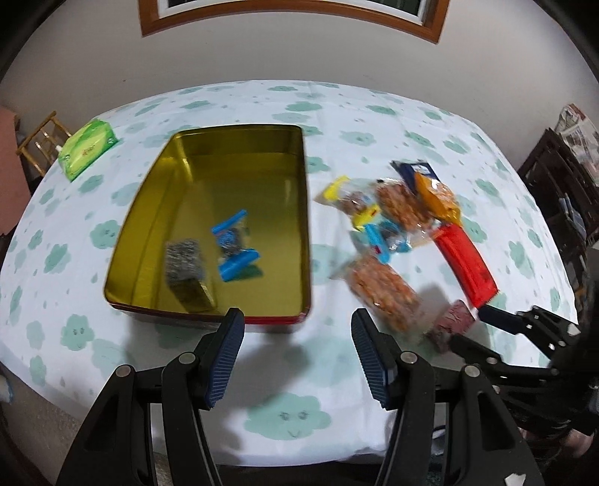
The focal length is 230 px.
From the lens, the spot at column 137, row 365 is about 6 in away.
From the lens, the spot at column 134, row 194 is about 10 in away.
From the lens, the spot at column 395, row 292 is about 8 in away.
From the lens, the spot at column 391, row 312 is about 7 in away.
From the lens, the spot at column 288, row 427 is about 6 in away.
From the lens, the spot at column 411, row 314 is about 7 in away.
